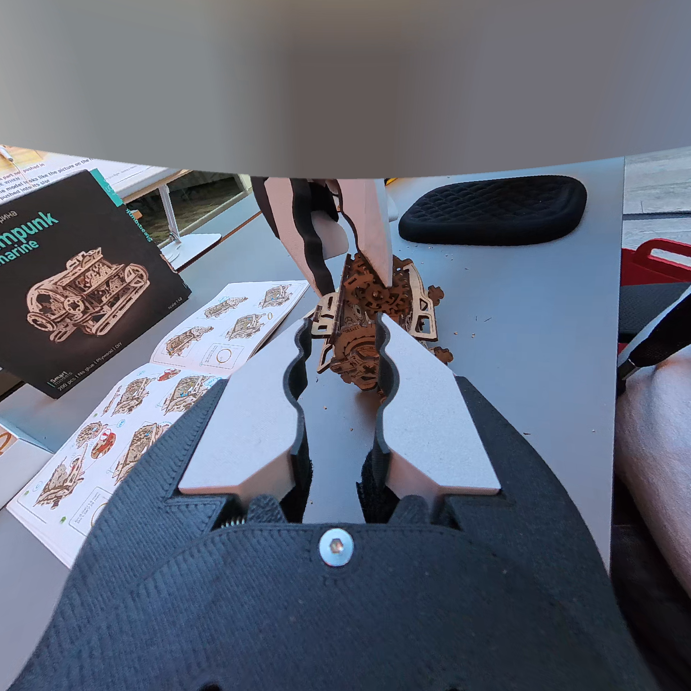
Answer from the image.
**What's the distance from my viewpoint to the point at 223,416? Report lengths in mm. Reply in plain English.**
Close to 81 mm.

**What's the distance from my viewpoint to the point at 72,169? Report lengths in mm. Reply in plain English.**
Close to 400 mm.

**What's the distance from my viewpoint to the point at 443,407? Report lengths in mm. Reply in plain English.**
Close to 83 mm.

**What's the distance from my viewpoint to the point at 288,455? Report lengths in mm. Reply in plain English.**
Close to 70 mm.

**What's the distance from my viewpoint to the point at 72,255? Report lengths in mm. Reply in plain English.**
Close to 308 mm.

**What's the distance from my viewpoint to the point at 176,389? Report lengths in mm. Reply in plain English.**
Close to 261 mm.

**In this picture, how far from the camera is the point at 650,484? Report lengths in mm. Reply in plain English.**
173 mm or so.

**Quick check: how far is the point at 223,416 from the point at 72,169? Report lengths in mm. Reply in plain English.**
That's roughly 537 mm.

